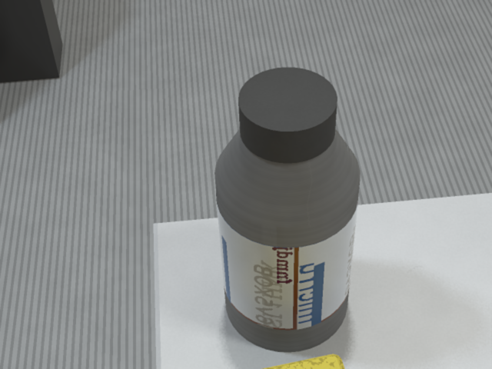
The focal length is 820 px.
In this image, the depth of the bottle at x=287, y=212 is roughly 25.4 cm.
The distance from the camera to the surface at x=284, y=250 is 26.4 cm.
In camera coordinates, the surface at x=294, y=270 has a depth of 27.1 cm.
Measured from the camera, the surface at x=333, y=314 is 30.1 cm away.
